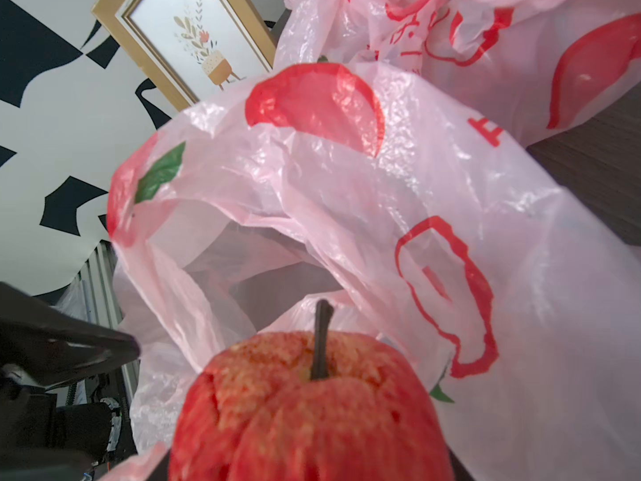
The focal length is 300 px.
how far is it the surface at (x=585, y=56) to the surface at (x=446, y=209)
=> 4.7 inches
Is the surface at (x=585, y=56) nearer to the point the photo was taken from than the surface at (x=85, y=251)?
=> yes
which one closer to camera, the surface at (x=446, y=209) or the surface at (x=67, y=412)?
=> the surface at (x=446, y=209)
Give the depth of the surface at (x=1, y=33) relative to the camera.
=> 13.3 inches
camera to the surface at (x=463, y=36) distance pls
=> 5.9 inches
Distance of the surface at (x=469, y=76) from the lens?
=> 6.1 inches
